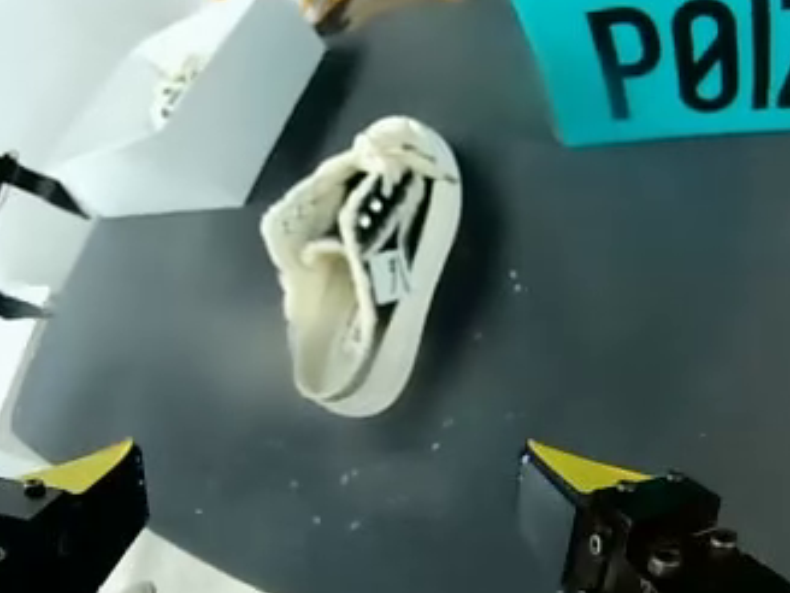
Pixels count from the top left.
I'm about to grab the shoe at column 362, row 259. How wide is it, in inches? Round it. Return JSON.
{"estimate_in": 5}
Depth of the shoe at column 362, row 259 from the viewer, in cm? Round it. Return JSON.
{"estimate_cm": 34}
